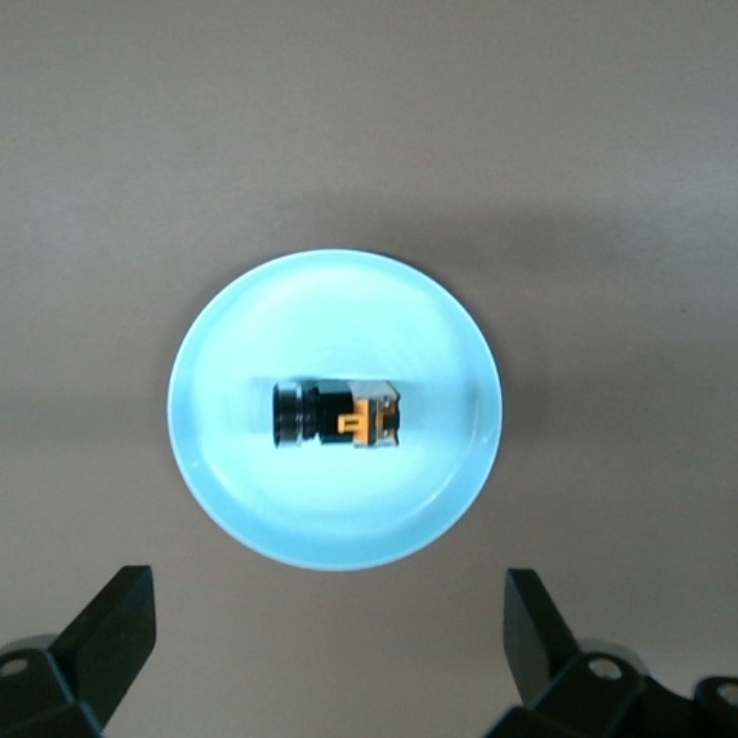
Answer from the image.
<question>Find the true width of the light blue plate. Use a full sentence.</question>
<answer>The light blue plate measures 184 millimeters across.</answer>
